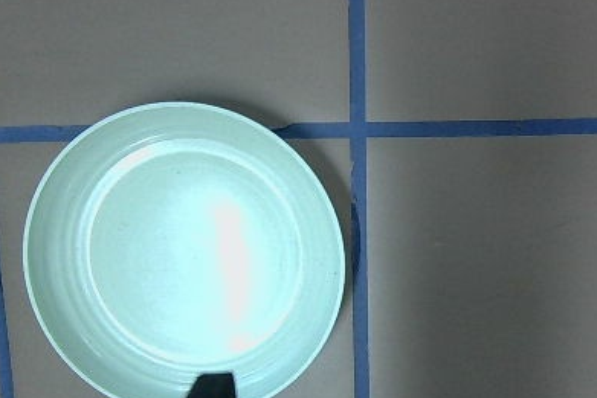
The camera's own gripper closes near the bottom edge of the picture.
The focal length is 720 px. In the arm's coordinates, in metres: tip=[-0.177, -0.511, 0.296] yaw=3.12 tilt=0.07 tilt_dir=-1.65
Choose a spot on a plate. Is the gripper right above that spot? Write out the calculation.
Plate: pixel (183, 256)
Spot straight below the gripper: (426, 218)
Error right in the image ≈ -0.154 m
Error up in the image ≈ -0.022 m
Image right, in the arm's axes = (cos(yaw), sin(yaw)) = (cos(3.12), sin(3.12)) = (-1.000, 0.022)
Image up, in the arm's axes = (-sin(yaw), cos(yaw)) = (-0.022, -1.000)
Move = error right · image right + error up · image up = -0.154 · (-1.000, 0.022) + (-0.022) · (-0.022, -1.000) = (0.154, 0.019) m
New position = tip + move = (-0.177, -0.511) + (0.154, 0.019) = (-0.023, -0.492) m
Length of the move = √(0.154² + 0.019²) = 0.155 m
Lined up (within 0.02 m)? 0.155 ≥ 0.02, so no
